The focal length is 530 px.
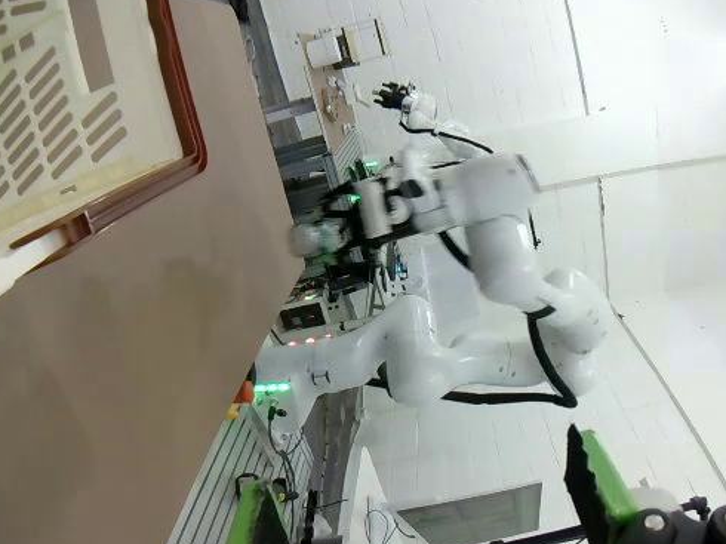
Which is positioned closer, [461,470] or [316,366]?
[316,366]

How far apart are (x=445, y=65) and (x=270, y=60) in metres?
1.19

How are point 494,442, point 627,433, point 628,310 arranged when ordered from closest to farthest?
point 627,433
point 494,442
point 628,310

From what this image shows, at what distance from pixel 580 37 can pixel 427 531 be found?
3263 millimetres

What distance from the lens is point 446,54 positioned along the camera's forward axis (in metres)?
3.38

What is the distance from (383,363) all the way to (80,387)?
2.246 feet

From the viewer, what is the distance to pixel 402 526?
1324mm

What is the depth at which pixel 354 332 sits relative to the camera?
1.07 m

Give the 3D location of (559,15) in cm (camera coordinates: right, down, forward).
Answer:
(127.8, -175.4, 315.9)

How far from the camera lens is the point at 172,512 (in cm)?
51.2

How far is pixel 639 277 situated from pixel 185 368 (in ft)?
13.18

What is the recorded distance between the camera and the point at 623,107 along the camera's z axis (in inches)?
131.90

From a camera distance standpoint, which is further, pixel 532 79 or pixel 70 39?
pixel 532 79

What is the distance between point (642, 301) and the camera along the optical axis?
12.692 ft

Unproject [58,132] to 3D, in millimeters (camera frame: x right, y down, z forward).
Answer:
(-204, -98, 313)

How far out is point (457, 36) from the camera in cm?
331.5

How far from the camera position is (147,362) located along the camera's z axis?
537 mm

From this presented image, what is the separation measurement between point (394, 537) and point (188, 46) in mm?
1273

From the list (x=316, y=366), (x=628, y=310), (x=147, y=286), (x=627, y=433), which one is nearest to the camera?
(x=147, y=286)

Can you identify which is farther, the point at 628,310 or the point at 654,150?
the point at 628,310

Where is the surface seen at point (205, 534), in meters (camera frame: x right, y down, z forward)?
(-0.263, 0.417, 0.768)

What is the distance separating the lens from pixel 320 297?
268.9 cm

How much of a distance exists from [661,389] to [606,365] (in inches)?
17.66
